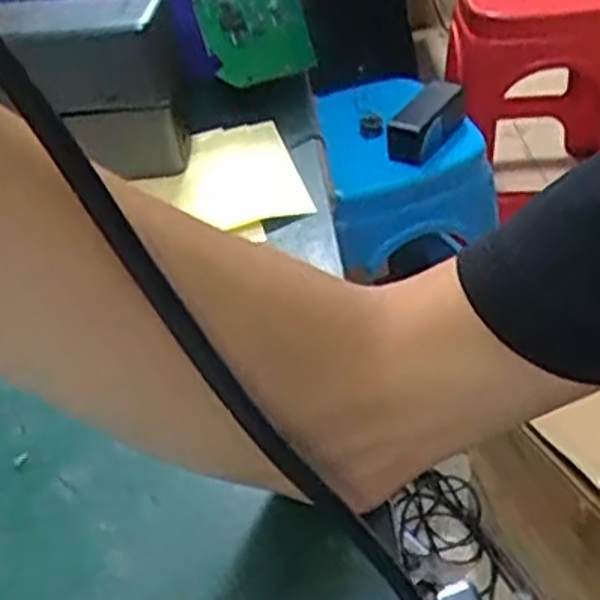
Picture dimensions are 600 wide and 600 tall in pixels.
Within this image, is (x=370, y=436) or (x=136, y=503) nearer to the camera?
(x=370, y=436)

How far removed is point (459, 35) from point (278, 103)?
3.506ft

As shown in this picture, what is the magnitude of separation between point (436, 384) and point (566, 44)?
4.280 feet

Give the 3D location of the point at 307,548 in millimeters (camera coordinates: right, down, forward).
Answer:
(3, 94, 319)

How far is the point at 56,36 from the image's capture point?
44.9 cm

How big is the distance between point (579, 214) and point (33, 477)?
24.6cm

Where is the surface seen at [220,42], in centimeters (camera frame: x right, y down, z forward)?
(-5.2, -16.9, 56.2)

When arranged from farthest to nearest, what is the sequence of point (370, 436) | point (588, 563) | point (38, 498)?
1. point (588, 563)
2. point (38, 498)
3. point (370, 436)

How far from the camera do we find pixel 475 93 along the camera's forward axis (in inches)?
54.35

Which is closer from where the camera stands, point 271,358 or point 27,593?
point 271,358

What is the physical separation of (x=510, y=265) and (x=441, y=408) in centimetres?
5.3

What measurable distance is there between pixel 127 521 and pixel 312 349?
0.13m

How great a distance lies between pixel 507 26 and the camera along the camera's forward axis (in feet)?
4.62

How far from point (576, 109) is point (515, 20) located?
0.49 m

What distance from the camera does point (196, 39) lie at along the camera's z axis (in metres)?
0.55

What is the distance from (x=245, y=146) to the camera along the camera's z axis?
1.834ft

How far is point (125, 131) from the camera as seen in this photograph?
0.52 meters

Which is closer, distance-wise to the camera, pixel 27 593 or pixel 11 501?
pixel 27 593

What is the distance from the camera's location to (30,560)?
332 millimetres

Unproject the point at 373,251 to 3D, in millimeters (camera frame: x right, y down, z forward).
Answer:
(95, -62, 1093)

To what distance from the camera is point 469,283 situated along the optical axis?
27.1 cm

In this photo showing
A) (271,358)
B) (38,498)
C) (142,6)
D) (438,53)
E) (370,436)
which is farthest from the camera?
(438,53)

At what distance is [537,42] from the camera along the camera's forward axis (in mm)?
1408
